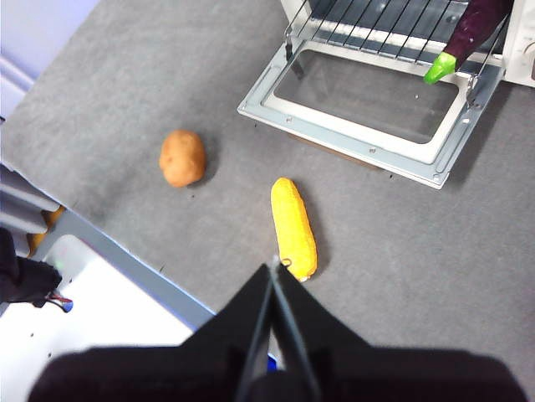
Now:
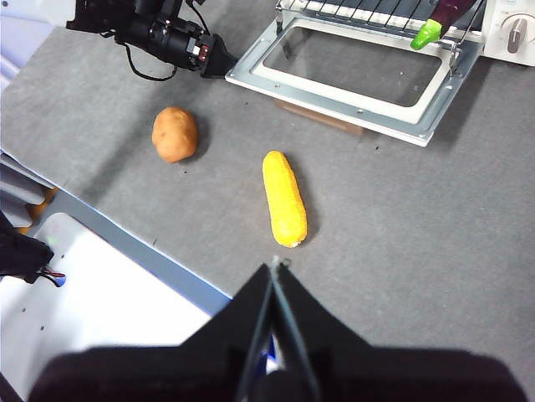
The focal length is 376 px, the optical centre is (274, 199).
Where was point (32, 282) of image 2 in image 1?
[40, 307]
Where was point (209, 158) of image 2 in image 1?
[217, 183]
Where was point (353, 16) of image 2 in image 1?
[368, 37]
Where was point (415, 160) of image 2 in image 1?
[431, 191]
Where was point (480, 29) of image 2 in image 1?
[501, 53]
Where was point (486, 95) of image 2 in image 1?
[507, 122]
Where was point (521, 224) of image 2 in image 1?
out of view
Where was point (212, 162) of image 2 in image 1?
[220, 186]
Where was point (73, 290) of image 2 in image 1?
[79, 317]
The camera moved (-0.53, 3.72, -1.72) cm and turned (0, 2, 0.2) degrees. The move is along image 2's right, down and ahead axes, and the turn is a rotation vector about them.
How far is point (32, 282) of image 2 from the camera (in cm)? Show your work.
In image 1: (40, 307)
Lens distortion: small
Without the rotation = (40, 307) rotated by (0, -2, -0.2) degrees = (22, 310)
Parallax in y = 310 - 282 = 28 px
Pixels from centre = 310 - 199 = 111 px
Depth = (focal length * move down - pixels from centre * move ahead) / parallax = (376 * 3.72 - 111 * (-1.72)) / 28 = (1398.72 - (-190.92)) / 28 = 1589.64 / 28 = 56.8 cm
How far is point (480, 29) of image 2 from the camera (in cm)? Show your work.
In image 1: (501, 53)
Lens distortion: small
Without the rotation = (501, 53) rotated by (0, -2, -0.2) degrees = (483, 55)
Parallax in y = 55 - 29 = 26 px
Pixels from centre = 55 - 199 = -144 px
Depth = (focal length * move down - pixels from centre * move ahead) / parallax = (376 * 3.72 - (-144) * (-1.72)) / 26 = (1398.72 - 247.68) / 26 = 1151.04 / 26 = 44.3 cm
